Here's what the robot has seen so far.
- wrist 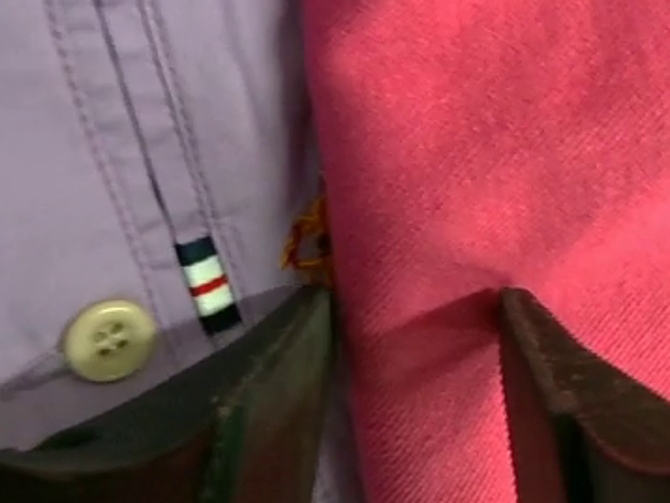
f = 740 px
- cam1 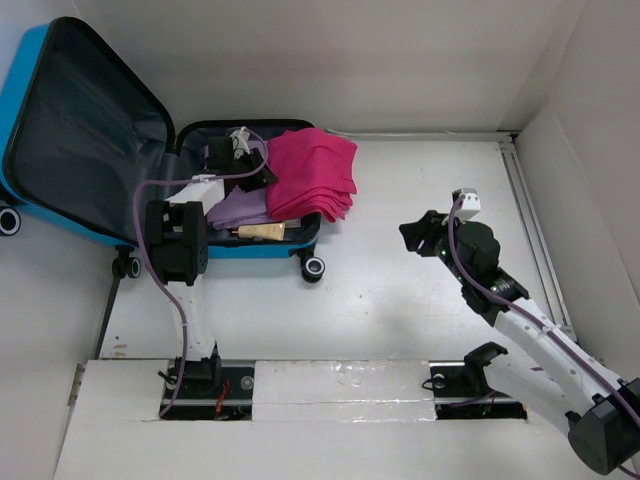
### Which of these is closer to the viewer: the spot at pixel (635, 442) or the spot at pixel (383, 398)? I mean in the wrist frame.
the spot at pixel (635, 442)

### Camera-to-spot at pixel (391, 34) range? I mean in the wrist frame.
about 4.8 in

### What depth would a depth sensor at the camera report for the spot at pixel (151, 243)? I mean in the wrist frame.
about 5.2 in

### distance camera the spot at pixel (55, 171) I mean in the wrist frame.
about 4.8 in

